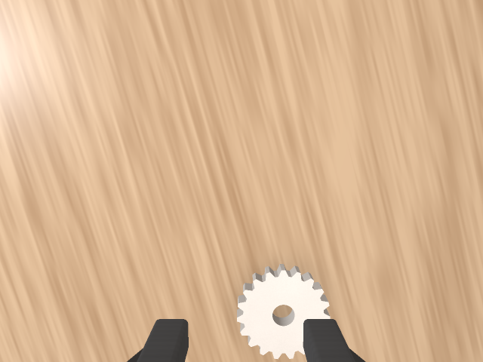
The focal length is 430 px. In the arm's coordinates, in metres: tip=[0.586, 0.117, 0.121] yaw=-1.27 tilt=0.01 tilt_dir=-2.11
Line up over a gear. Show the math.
Gear: pixel (273, 296)
Spot straight below the gripper: (243, 238)
Gap right in the image ≈ 0.016 m
Gap up in the image ≈ -0.031 m
Image right, in the arm's axes = (cos(yaw), sin(yaw)) = (cos(-1.27), sin(-1.27)) = (0.296, -0.955)
Image up, in the arm's axes = (-sin(yaw), cos(yaw)) = (0.955, 0.296)
Move = gap right · image right + gap up · image up = 0.016 · (0.296, -0.955) + (-0.031) · (0.955, 0.296) = (-0.025, -0.024) m
Target = tip + move = (0.586, 0.117) + (-0.025, -0.024) = (0.561, 0.093) m
Distance to move = √((-0.025)² + (-0.024)²) = 0.035 m
Lined up before moving (within 0.02 m)? 0.035 ≥ 0.02, so no
